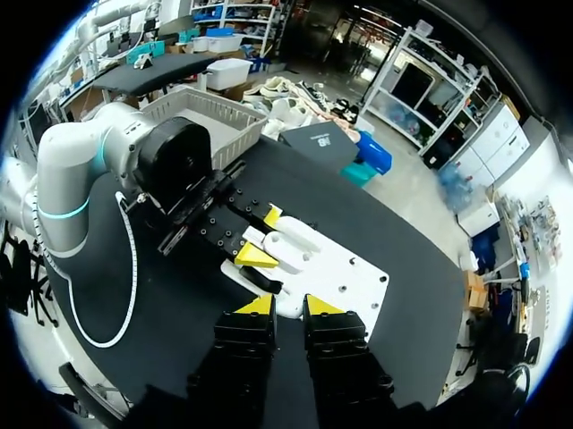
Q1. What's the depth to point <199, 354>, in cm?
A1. 22.0 cm

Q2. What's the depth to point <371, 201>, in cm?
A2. 45.3 cm

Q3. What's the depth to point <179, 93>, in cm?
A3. 40.6 cm

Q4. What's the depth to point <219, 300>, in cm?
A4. 27.1 cm

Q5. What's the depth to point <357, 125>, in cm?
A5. 132.7 cm

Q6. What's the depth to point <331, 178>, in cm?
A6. 45.5 cm

